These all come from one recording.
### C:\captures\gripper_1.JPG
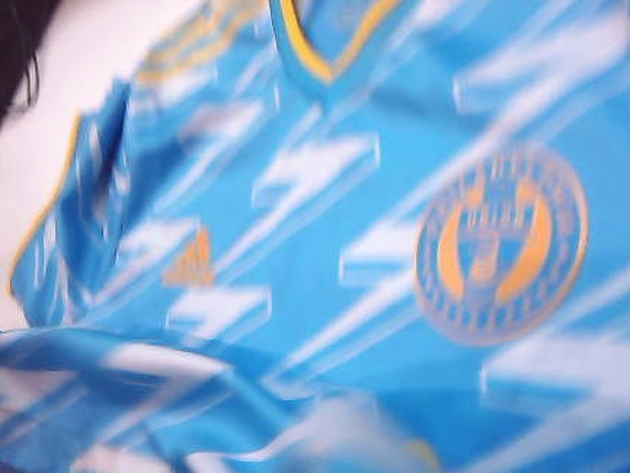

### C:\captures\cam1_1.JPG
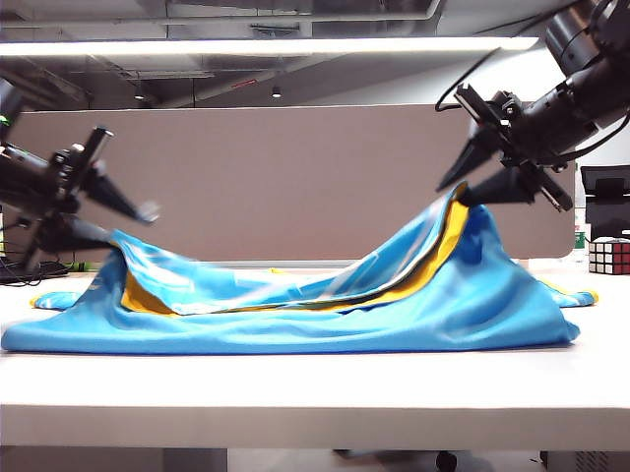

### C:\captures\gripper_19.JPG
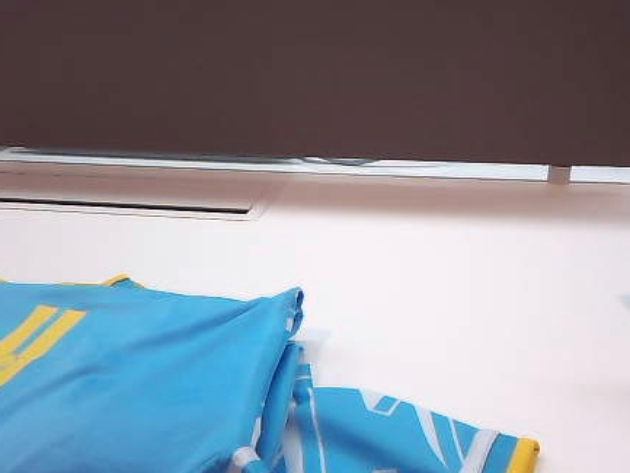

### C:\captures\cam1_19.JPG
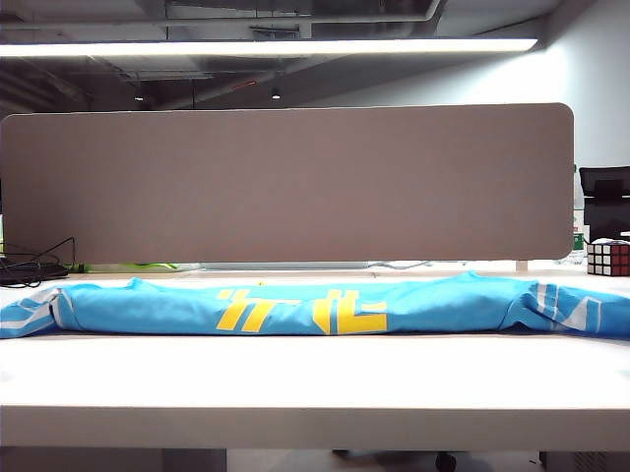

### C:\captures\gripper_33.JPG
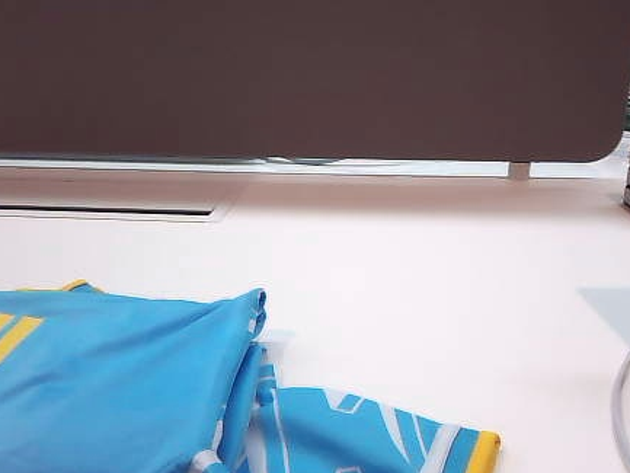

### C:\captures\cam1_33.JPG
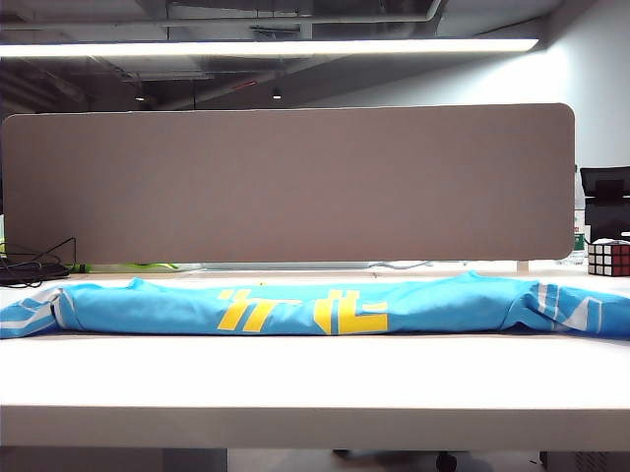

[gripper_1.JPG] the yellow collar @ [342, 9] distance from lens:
0.362 meters
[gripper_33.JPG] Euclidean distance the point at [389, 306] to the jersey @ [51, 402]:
0.233 meters
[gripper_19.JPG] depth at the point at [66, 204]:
0.703 meters
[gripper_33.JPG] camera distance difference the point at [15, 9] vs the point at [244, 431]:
0.394 meters
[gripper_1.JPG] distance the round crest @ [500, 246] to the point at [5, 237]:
0.533 meters
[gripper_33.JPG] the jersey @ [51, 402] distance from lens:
0.343 meters
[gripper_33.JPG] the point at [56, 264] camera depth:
0.570 meters
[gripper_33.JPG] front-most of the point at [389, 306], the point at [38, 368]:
the point at [38, 368]
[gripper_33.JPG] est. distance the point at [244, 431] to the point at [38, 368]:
0.138 meters
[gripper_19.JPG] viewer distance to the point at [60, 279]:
0.545 meters
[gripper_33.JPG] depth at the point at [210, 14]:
0.685 meters
